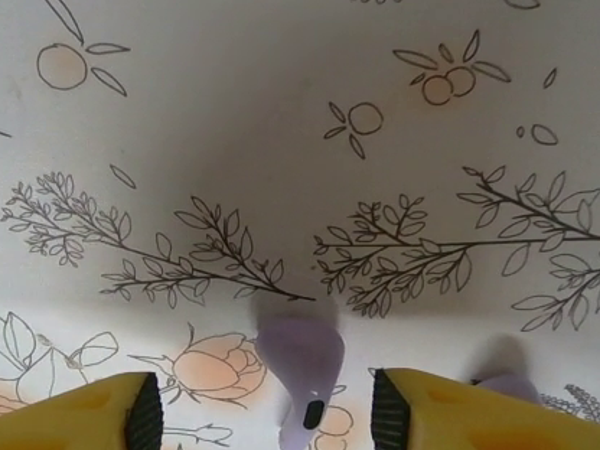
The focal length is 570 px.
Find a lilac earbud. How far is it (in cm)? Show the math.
Location: (300, 348)
Edge pixels: (293, 317), (319, 424)
Size in the image = sqrt((319 - 293)^2 + (424 - 317)^2) = 110 px
Physical size ≈ 1.9 cm
Depth = focal length * physical size / size in the image = 570 * 1.9 / 110 = 9.8 cm
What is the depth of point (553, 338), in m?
0.109
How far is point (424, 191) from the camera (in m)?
0.100
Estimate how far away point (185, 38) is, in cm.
9.3
